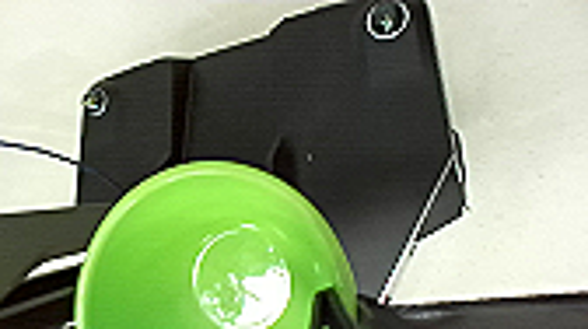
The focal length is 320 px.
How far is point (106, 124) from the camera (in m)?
0.598
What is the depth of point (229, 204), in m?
0.158
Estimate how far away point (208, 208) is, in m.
0.159
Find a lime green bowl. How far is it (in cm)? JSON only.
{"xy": [218, 257], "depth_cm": 17.5}
